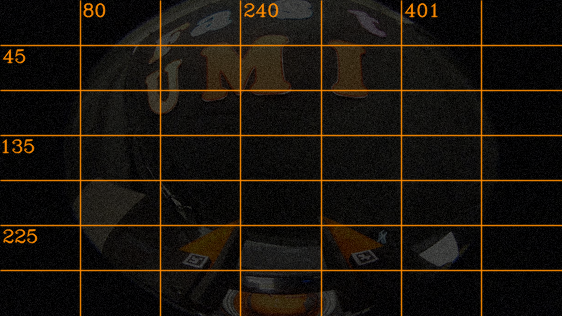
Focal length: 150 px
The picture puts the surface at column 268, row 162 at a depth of 63.4 cm.
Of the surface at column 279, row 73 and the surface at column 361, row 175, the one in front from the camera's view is the surface at column 279, row 73.
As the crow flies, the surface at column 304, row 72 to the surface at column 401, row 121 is 50.5 cm.
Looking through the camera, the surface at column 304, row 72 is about 45.5 cm away.
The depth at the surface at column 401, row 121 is 49.3 cm.
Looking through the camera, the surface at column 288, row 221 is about 81.3 cm away.
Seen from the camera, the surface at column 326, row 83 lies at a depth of 46.8 cm.
